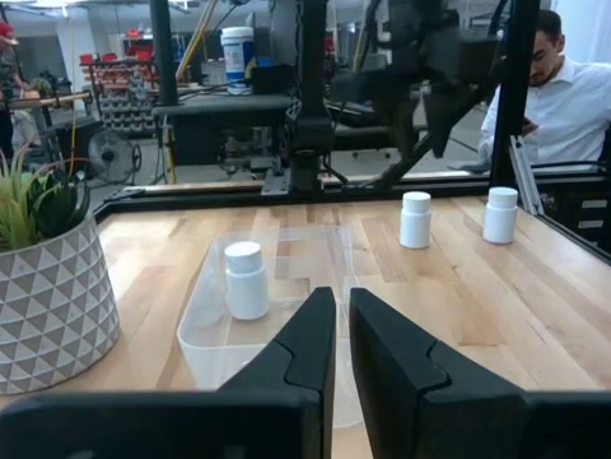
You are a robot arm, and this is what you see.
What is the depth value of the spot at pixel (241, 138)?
42.2 in
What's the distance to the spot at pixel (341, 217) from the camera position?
27.0 in
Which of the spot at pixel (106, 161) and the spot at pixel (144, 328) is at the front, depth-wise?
The spot at pixel (144, 328)
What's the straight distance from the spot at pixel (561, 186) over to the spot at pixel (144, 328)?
28.6 in
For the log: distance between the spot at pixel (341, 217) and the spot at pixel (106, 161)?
145.7 in
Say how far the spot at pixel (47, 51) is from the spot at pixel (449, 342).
187.9 in
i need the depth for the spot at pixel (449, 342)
15.2 in
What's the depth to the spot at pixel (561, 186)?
29.1 in
